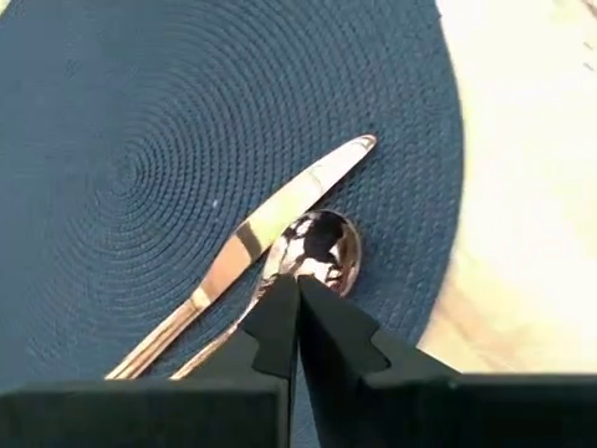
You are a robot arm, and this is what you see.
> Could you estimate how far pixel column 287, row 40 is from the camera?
220 mm
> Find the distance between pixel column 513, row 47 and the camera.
184 mm
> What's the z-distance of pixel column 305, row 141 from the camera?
208 mm
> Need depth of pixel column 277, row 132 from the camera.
213 mm
